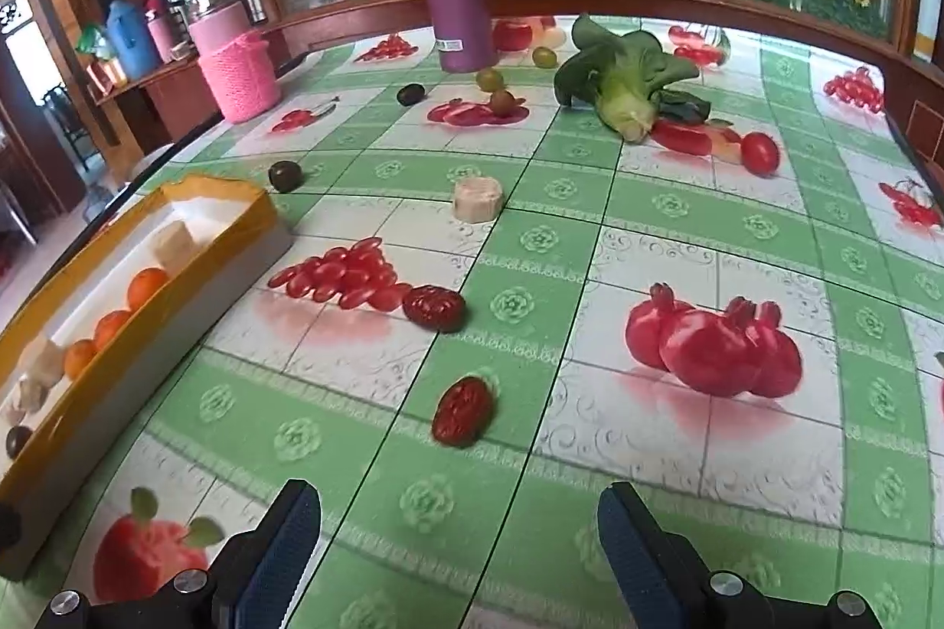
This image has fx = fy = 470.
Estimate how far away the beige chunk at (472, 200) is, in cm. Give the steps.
Physical size ≈ 2.7 cm
Edges: (453, 200), (501, 200)
Apparent size = 501 - 453 = 48 px
Distance = focal length * physical size / apparent size = 470 * 2.7 / 48 = 26.4 cm
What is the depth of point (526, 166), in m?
0.29
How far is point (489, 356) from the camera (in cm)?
20.7
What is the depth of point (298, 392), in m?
0.21
